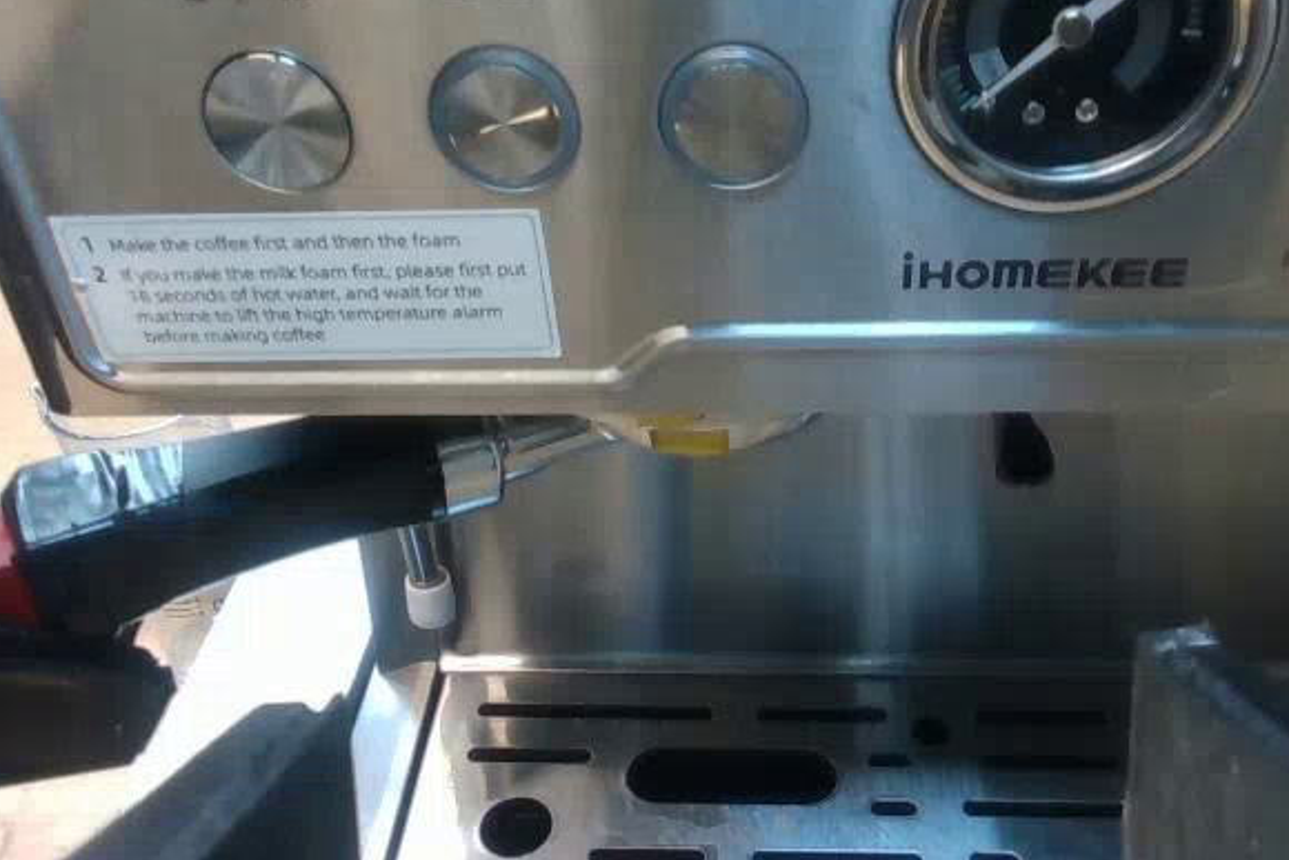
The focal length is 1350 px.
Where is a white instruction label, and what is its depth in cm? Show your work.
Position in the image: (316, 287)
Edges: (75, 289), (550, 284)
Size in the image = √((550 − 75)² + (289 − 284)²) = 475 px
True size ≈ 7.0 cm
Depth = focal length × true size / size in the image = 1350 × 7.0 / 475 = 19.9 cm
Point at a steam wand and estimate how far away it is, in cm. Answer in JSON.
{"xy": [427, 570], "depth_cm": 37.6}
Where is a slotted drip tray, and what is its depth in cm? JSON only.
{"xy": [718, 707], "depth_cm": 38.6}
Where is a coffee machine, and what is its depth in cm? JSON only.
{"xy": [718, 361], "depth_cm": 20.4}
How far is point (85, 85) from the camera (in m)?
0.180
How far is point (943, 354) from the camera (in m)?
0.201
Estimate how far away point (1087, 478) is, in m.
0.354
